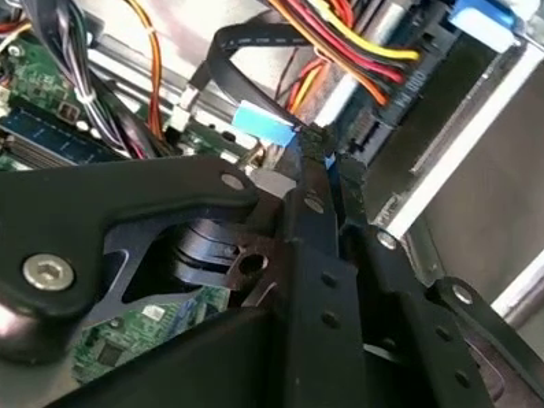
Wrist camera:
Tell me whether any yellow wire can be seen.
Yes, near the top.

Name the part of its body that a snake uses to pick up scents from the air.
A snake picks up scents with its forked tongue.

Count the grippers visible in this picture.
There is one gripper.

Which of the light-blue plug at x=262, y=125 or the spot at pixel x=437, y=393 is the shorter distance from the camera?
The spot at pixel x=437, y=393.

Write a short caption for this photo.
A black robotic gripper reaches among the cables and circuit boards inside an electronics case.

